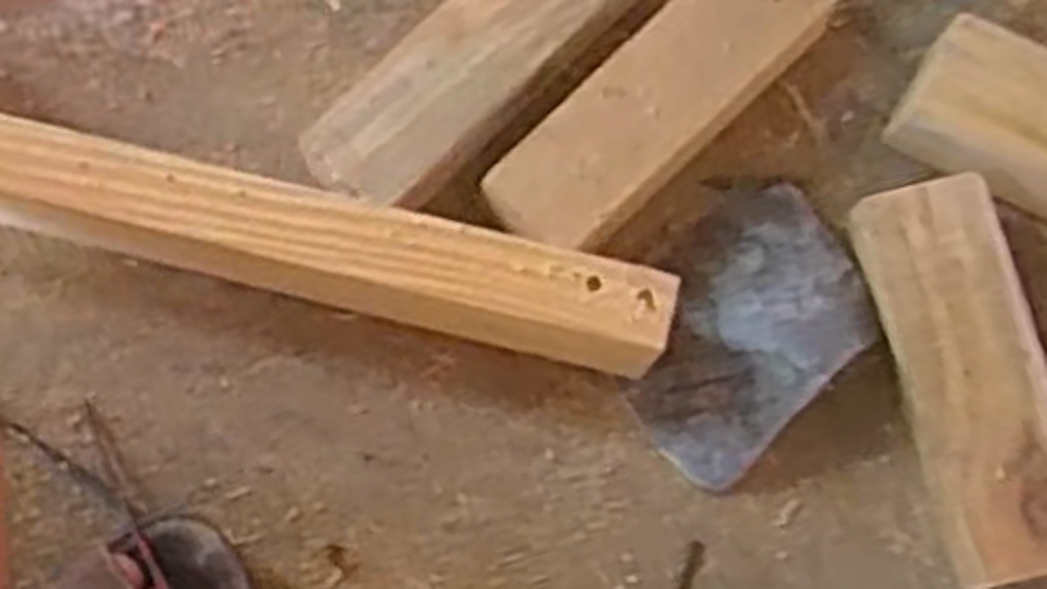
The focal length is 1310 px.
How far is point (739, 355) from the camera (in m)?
0.63
